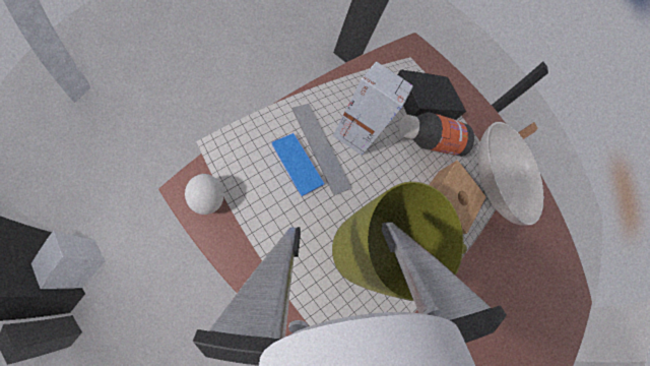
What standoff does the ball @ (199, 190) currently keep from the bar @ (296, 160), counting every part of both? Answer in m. 0.071 metres
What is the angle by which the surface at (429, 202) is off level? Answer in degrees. 89°
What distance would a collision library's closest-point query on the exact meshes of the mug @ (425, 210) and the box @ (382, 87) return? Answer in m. 0.069 metres
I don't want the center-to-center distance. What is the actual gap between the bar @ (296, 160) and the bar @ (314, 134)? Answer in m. 0.006 metres
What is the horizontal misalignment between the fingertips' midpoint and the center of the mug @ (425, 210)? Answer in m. 0.066 metres
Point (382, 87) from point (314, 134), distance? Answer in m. 0.109 metres
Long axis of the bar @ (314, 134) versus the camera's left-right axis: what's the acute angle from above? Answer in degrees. 64°
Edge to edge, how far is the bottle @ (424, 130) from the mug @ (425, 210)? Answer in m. 0.104 metres
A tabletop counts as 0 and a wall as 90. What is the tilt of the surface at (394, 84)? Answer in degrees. 0°
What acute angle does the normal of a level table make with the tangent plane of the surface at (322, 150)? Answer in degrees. 90°
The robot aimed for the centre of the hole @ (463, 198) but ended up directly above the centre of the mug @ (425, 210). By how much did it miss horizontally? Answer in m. 0.127 metres
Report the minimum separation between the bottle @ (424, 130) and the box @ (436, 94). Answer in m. 0.007 metres
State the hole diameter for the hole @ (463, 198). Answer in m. 0.020 metres
